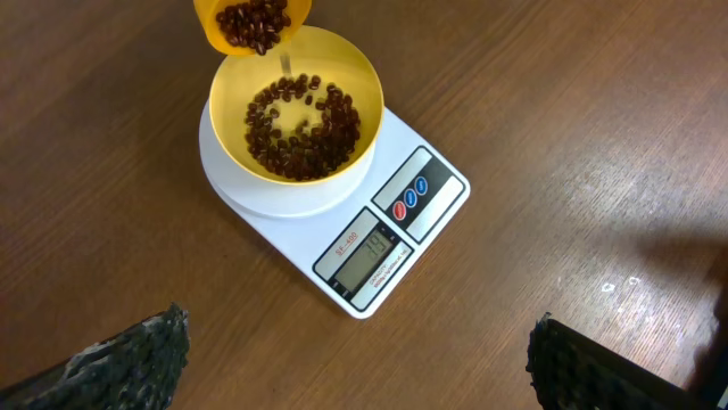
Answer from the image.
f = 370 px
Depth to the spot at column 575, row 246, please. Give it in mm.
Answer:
Close to 338 millimetres.
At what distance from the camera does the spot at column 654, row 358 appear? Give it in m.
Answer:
0.323 metres.
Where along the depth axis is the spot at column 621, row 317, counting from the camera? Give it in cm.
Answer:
Somewhere near 32.8 centimetres.
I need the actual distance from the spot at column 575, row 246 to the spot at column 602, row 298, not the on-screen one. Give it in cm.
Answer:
My estimate is 5.1 centimetres.
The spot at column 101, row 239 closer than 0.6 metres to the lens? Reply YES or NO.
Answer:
YES
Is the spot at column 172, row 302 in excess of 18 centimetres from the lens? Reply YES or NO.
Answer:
YES
